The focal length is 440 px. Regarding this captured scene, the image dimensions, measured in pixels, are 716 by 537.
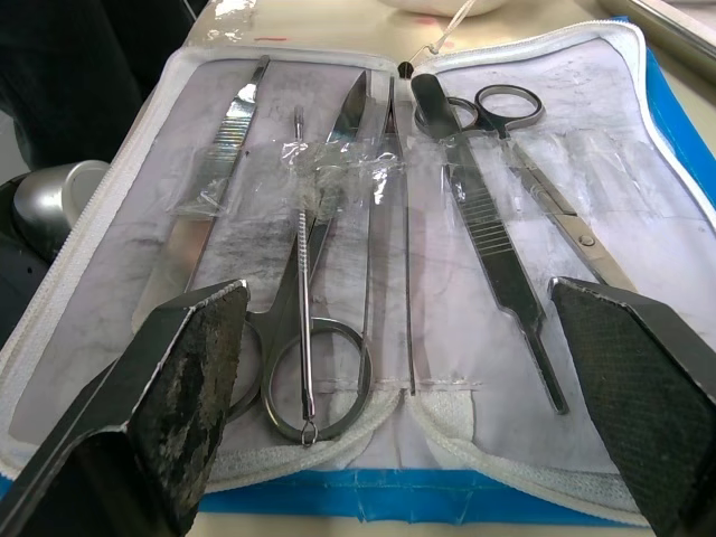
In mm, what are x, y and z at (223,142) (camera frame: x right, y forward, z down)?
(-44, 145, -41)

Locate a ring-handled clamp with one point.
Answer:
(290,289)

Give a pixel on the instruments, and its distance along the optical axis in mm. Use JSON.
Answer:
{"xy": [408, 235], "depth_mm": 118}

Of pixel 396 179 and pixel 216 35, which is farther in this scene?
pixel 216 35

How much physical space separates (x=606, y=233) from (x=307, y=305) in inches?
3.20

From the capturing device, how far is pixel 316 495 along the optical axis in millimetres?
83

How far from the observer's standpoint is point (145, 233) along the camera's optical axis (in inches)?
4.76

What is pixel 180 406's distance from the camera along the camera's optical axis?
66mm

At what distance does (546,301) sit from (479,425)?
0.115 feet

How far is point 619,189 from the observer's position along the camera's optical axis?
0.407ft

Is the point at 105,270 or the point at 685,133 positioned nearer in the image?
the point at 105,270

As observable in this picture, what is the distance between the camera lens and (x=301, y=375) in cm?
9.6

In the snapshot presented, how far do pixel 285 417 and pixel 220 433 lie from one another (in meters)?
0.014

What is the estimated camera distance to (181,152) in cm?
14.4

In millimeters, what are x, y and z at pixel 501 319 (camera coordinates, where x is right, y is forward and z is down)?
(34, 102, 13)

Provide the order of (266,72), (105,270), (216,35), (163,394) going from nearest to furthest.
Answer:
1. (163,394)
2. (105,270)
3. (266,72)
4. (216,35)

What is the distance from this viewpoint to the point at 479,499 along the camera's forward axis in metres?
0.081

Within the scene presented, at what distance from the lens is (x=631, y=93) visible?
15.1 cm

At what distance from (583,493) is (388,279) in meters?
0.060
